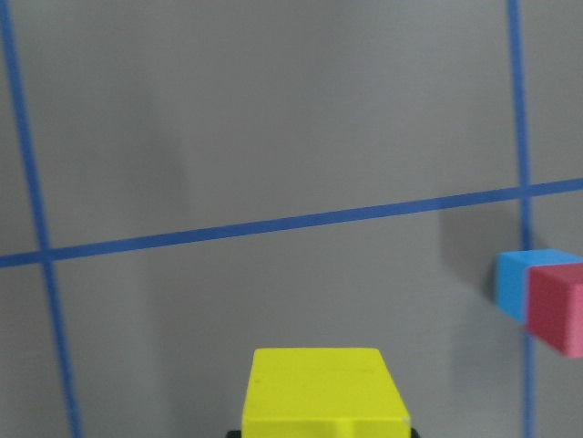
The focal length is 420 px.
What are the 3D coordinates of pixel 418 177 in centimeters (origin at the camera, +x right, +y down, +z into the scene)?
(10.6, -3.6, 35.3)

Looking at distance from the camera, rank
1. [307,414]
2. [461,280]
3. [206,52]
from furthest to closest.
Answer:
1. [461,280]
2. [206,52]
3. [307,414]

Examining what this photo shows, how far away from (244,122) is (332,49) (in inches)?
3.57

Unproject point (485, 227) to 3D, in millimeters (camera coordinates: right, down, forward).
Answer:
(166, 6, 361)

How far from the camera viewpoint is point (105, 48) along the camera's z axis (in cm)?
33.1

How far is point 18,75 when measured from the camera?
33.0 centimetres

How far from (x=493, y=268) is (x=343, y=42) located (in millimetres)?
228

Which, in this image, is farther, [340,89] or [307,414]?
[340,89]

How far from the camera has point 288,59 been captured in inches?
13.27

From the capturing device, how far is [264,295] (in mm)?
361

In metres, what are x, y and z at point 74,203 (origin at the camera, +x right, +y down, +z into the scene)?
(-0.177, -0.015, 0.344)

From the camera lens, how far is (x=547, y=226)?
0.363m

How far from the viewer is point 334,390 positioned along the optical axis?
0.468 feet

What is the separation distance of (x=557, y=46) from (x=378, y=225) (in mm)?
206

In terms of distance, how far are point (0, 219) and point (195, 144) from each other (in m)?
0.171

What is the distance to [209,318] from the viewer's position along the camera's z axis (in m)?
0.361

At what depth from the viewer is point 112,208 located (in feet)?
1.137

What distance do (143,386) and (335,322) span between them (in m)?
0.176

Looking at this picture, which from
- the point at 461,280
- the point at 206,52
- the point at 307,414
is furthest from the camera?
the point at 461,280

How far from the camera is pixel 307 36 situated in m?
0.336

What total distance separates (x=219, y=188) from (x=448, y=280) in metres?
0.211

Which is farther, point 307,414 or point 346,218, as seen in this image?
point 346,218

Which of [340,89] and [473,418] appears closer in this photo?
[340,89]
